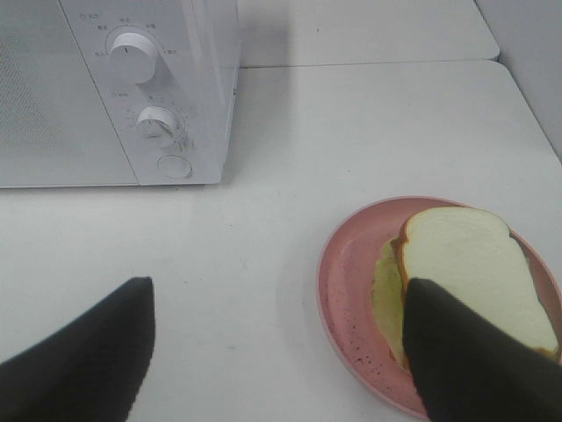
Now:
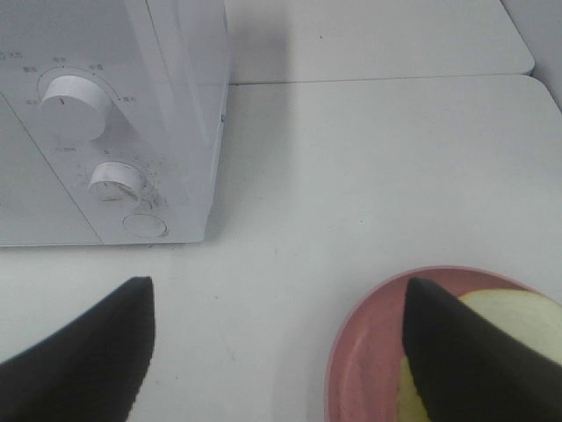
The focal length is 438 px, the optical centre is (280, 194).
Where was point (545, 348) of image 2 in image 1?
[484, 244]
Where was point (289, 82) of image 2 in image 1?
[290, 66]
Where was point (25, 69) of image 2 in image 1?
[99, 27]
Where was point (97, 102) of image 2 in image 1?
[149, 51]
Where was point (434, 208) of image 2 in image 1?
[408, 161]
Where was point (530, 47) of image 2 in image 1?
[496, 37]
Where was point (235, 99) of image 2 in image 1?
[245, 79]
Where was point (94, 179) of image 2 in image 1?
[141, 119]
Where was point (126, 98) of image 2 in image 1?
[169, 51]
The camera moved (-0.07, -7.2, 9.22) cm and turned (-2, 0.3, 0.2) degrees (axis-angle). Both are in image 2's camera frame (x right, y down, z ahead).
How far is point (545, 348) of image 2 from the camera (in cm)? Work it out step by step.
In image 1: (484, 244)
Lens distortion: small
With the camera's turn undone = (484, 244) rotated by (2, -0.3, -0.2) degrees = (481, 228)
Disparity in y = 228 - 348 = -120 px
Pixels from centre = 228 - 194 = 34 px
Depth = (focal length * move down - pixels from centre * move ahead) / disparity = (438 * (-7.2) - 34 * 9.22) / (-120) = (-3153.6 - 313.48) / (-120) = -3467.08 / (-120) = 28.9 cm
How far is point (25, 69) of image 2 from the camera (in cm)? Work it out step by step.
In image 1: (99, 27)
Lens distortion: small
With the camera's turn undone = (99, 27) rotated by (2, -0.3, -0.2) degrees = (93, 10)
Disparity in x = 93 - 25 = 68 px
Pixels from centre = 93 - 280 = -187 px
Depth = (focal length * move right - pixels from centre * move ahead) / disparity = (438 * (-0.07) - (-187) * 9.22) / 68 = (-30.66 - (-1724.14)) / 68 = 1693.48 / 68 = 24.9 cm
